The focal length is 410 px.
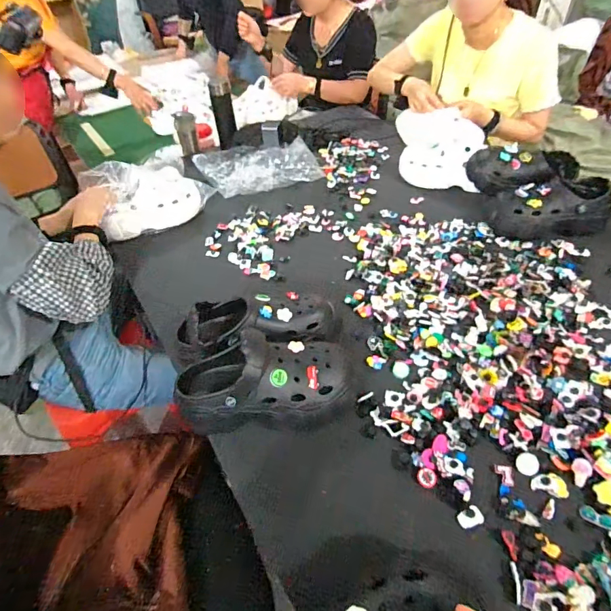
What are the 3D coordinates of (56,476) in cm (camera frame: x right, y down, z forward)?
(-57.2, 39.1, 94.2)

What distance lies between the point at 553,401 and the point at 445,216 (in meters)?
0.53

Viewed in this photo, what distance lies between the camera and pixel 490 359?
2.201ft

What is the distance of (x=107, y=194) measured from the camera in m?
0.96

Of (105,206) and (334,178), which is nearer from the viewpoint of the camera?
(105,206)

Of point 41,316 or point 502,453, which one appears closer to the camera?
point 502,453

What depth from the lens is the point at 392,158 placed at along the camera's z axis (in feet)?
3.96

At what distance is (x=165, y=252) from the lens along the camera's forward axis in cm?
96.9

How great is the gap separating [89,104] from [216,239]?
1456 millimetres

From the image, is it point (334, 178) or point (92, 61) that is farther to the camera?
point (92, 61)

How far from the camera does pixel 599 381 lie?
62.7 centimetres

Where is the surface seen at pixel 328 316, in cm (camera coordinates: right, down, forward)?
(3.9, 1.9, 71.2)

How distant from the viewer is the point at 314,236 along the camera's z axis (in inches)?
38.31

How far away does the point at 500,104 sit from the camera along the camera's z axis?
118.8 cm

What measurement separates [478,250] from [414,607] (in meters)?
0.64

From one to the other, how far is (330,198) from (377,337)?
1.645ft

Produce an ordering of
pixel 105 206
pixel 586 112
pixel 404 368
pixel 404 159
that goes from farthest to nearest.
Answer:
pixel 586 112, pixel 404 159, pixel 105 206, pixel 404 368

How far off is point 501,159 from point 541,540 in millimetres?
748

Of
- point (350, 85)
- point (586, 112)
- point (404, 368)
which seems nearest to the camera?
point (404, 368)

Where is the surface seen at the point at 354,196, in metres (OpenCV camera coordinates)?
(0.128, -0.288, 1.087)

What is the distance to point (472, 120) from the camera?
3.736ft

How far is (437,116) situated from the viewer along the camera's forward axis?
3.780 ft

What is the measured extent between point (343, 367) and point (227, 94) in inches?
38.59
